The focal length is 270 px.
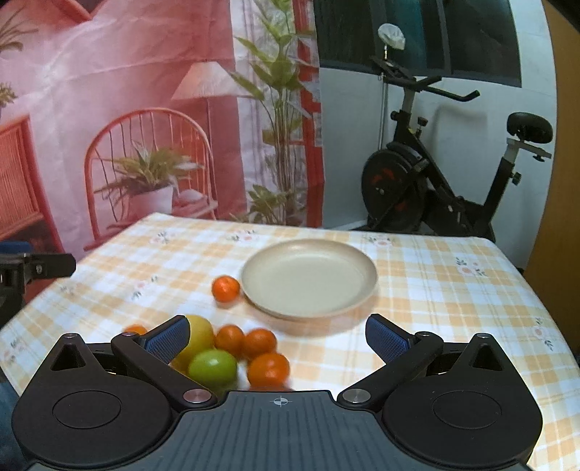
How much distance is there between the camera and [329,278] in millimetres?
402

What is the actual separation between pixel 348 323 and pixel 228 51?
2.831ft

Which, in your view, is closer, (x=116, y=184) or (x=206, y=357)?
(x=206, y=357)

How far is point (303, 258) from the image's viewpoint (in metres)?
0.45

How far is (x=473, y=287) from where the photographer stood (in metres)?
0.35

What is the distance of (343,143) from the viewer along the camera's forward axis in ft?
4.77

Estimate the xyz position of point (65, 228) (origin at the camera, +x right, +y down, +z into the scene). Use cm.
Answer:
(-61.7, -7.4, 60.2)

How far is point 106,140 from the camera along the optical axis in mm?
594

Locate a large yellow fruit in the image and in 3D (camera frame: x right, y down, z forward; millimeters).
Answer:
(201, 335), at (-80, 86, 267)

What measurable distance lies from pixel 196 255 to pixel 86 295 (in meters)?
0.23

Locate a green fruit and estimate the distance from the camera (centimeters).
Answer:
(213, 368), 23.4 centimeters

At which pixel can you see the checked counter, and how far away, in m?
(453,308), 0.315 m

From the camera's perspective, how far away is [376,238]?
20.35 inches

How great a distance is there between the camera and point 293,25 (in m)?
0.76

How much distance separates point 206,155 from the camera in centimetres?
80.7

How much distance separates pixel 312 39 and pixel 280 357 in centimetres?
113.0

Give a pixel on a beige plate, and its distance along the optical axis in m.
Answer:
(308,279), 0.404 m

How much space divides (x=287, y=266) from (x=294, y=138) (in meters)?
0.72

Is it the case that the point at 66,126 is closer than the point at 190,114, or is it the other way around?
the point at 66,126

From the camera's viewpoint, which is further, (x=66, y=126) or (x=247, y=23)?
(x=247, y=23)

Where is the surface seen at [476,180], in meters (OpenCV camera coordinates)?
(1.019, -0.373, 1.077)
